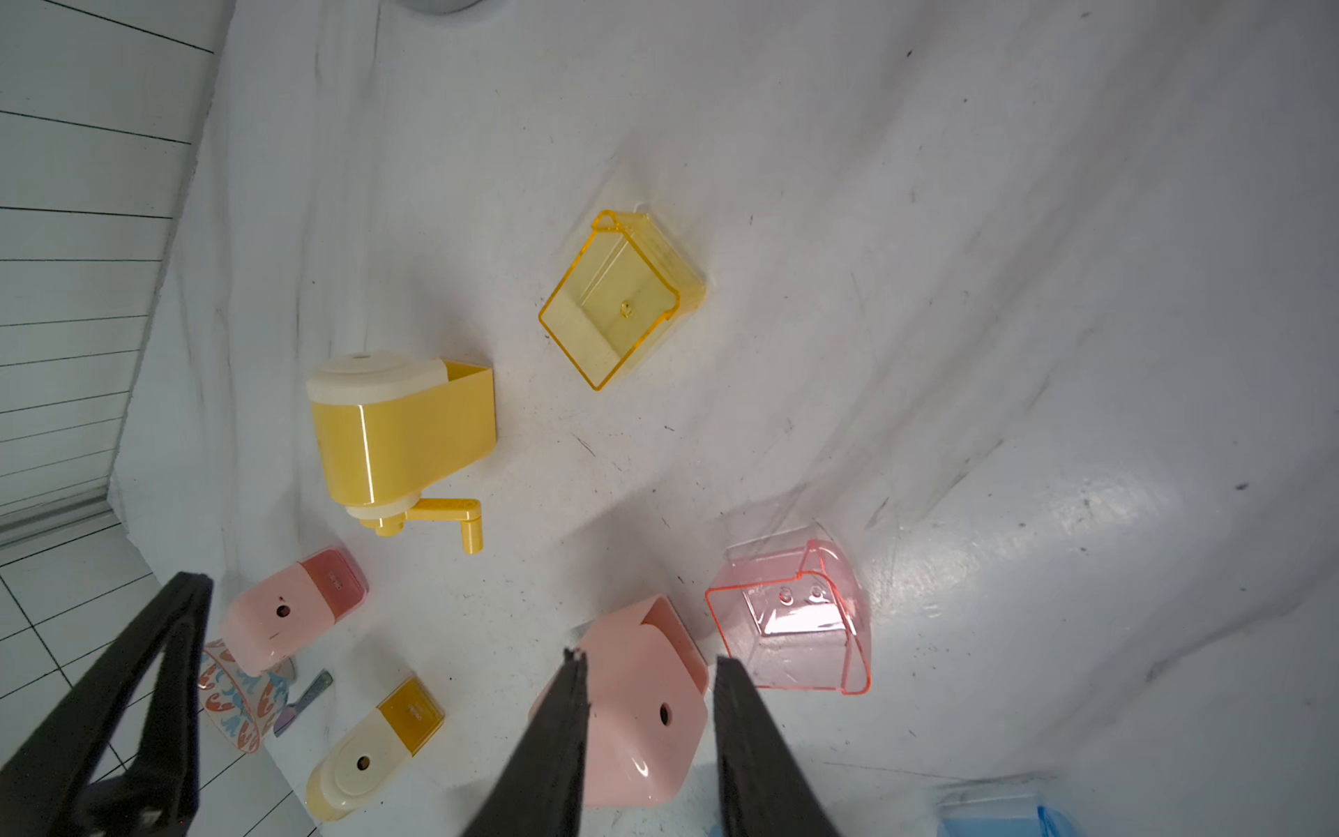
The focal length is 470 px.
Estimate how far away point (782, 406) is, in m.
0.210
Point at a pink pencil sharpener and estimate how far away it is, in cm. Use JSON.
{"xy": [295, 605], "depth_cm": 35.4}
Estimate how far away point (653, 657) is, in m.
0.221
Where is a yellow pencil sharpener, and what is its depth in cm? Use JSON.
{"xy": [402, 416], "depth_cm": 22.5}
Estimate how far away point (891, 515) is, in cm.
20.3
